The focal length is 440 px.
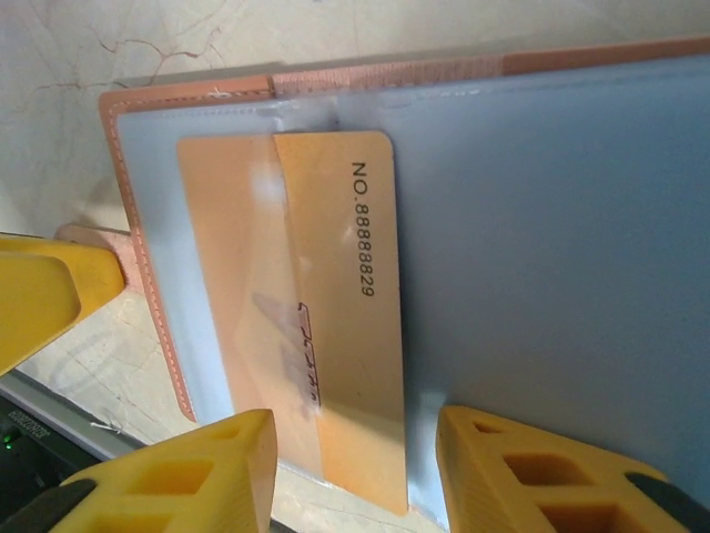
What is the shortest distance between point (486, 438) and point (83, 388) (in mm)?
211

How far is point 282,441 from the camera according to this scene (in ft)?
0.388

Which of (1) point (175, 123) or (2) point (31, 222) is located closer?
(1) point (175, 123)

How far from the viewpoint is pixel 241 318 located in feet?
0.355

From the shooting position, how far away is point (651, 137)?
0.178 feet

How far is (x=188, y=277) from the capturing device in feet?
0.380

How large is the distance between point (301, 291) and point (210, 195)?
3.0 cm

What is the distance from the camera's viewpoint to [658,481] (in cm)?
6.1

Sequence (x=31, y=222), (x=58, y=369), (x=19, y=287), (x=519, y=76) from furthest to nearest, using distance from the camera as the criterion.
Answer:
(x=58, y=369), (x=31, y=222), (x=19, y=287), (x=519, y=76)

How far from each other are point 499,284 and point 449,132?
26 mm

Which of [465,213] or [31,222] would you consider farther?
[31,222]

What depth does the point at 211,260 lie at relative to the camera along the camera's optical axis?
0.106 m

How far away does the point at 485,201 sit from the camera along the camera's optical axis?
0.068 m

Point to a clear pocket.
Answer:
[223, 365]

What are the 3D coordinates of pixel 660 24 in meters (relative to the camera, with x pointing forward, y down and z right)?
(0.054, -0.030, 0.039)

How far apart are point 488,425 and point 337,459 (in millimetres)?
44

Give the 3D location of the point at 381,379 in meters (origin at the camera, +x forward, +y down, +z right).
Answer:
(0.090, 0.023, 0.006)

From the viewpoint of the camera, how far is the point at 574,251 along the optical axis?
0.064 m

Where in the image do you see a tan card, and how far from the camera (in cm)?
(321,312), 9.2 cm
